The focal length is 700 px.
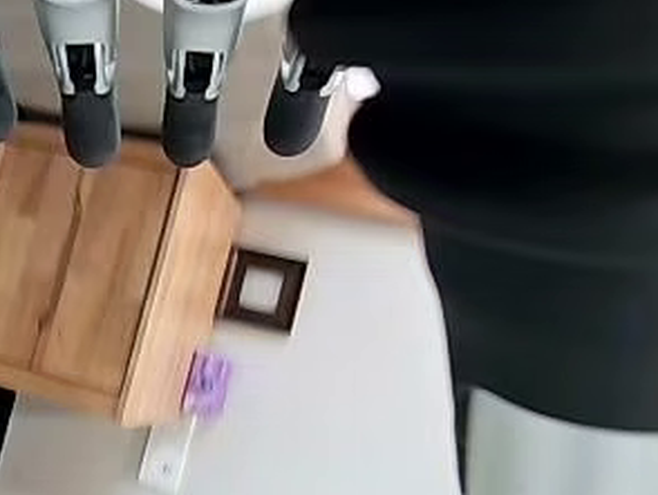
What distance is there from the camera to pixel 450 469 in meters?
1.111

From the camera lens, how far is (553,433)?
0.281 feet

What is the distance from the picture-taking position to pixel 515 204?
6.9cm

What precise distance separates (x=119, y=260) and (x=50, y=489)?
0.542 meters

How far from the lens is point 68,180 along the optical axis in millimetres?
917

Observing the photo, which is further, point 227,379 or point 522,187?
point 227,379

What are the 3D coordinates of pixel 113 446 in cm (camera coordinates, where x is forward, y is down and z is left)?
(116.5, 35.1, 37.6)

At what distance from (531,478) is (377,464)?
108.0 centimetres

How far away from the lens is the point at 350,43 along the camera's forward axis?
2.72 inches

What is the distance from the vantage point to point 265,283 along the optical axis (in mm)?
1194

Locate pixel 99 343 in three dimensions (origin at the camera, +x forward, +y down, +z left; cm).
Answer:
(86.9, 12.5, 29.7)

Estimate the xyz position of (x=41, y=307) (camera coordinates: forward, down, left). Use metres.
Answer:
(0.885, 0.079, 0.383)

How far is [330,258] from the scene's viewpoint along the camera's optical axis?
1.193 m

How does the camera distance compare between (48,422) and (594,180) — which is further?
(48,422)

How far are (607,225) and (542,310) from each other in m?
0.014

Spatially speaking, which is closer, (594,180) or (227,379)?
(594,180)

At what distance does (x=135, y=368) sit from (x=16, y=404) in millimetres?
489

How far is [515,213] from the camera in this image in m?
0.069

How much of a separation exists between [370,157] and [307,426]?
3.631 feet

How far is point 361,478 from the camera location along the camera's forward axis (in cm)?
112.0

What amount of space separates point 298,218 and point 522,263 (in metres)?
1.138
